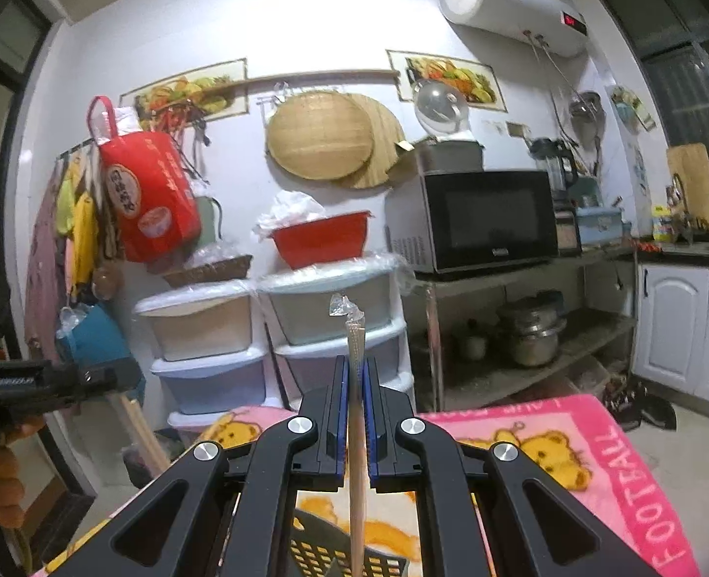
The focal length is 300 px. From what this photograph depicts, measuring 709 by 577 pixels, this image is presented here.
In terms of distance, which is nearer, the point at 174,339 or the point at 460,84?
the point at 174,339

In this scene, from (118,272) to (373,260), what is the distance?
3.023ft

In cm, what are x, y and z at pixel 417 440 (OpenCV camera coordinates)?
(1.7, 4.1, 7.3)

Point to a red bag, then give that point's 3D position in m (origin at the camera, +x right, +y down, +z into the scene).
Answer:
(146, 195), at (-0.593, -0.267, 0.679)

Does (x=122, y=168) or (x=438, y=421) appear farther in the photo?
(x=122, y=168)

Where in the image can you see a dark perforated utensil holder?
[348,568]

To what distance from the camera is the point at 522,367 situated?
88.9cm

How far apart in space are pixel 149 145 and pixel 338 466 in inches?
38.32

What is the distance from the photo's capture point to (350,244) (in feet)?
2.520

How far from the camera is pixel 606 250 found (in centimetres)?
89.8

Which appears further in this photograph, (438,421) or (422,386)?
(422,386)

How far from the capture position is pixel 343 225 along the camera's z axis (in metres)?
0.731

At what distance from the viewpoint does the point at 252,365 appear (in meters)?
0.735

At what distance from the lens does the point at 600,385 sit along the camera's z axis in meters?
0.851

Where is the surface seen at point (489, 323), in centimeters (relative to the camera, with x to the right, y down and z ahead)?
(56.9, 14.6, 117.4)

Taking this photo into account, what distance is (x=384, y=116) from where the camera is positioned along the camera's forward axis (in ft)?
3.343

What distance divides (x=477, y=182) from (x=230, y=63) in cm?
106.4

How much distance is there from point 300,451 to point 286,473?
0.036 feet

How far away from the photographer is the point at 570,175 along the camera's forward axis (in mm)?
853
